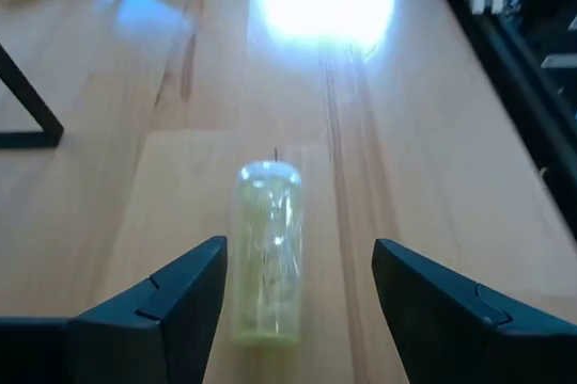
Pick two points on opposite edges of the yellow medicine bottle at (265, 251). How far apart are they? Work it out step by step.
Real span ≈ 2.6 cm
Endpoints: (236, 251), (301, 252)
Apparent span = √((301 - 236)² + (252 - 251)²) = 65 px
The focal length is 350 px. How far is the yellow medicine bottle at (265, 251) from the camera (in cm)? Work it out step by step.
Distance from the camera = focal length · real span / apparent span = 350 · 2.6 / 65 = 14.0 cm
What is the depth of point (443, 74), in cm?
20.1
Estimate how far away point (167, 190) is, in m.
0.159
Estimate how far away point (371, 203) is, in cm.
15.1
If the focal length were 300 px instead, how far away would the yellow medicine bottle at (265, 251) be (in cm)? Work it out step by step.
Distance from the camera = focal length · real span / apparent span = 300 · 2.6 / 65 = 12.0 cm
